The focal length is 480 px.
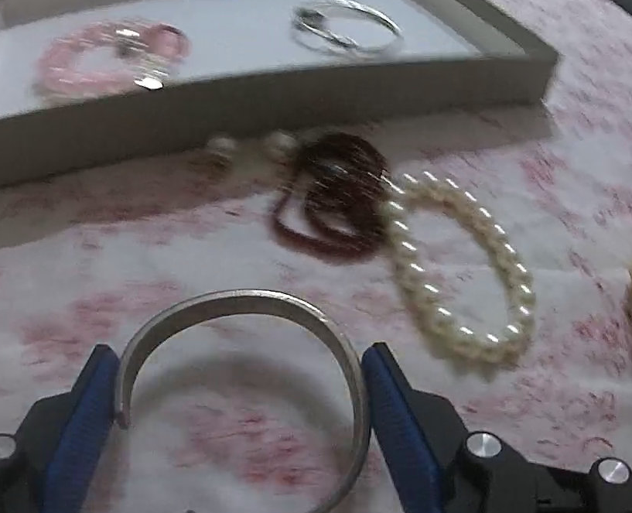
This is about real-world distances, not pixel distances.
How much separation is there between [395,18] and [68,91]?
0.730 feet

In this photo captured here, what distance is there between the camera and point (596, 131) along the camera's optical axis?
0.816ft

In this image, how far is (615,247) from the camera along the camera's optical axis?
0.612 ft

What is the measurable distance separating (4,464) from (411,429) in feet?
0.245

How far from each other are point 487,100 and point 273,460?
21.1cm

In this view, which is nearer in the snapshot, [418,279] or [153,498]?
[153,498]

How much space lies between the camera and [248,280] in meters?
0.151

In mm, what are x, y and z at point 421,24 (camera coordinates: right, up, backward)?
(79, 160, -300)

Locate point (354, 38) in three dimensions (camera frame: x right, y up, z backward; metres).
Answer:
(0.027, 0.132, -0.270)

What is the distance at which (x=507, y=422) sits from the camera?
131 mm

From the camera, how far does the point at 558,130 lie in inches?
9.49

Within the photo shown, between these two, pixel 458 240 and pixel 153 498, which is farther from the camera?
pixel 458 240

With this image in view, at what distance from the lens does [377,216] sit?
0.573 ft

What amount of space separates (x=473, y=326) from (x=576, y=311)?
4.9 centimetres

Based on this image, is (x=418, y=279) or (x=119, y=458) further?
(x=418, y=279)

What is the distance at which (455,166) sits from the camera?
0.665 feet

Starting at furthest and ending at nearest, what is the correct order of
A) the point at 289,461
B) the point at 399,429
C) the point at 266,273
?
the point at 266,273 > the point at 289,461 > the point at 399,429

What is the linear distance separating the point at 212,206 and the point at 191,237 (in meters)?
0.017

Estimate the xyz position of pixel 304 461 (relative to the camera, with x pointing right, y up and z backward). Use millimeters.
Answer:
(-2, -54, -117)

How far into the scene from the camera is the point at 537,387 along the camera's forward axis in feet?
0.458

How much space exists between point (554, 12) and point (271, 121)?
38.5 centimetres

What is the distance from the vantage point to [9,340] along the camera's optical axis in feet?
0.403

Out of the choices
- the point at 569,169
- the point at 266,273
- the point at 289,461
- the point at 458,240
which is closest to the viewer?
the point at 289,461
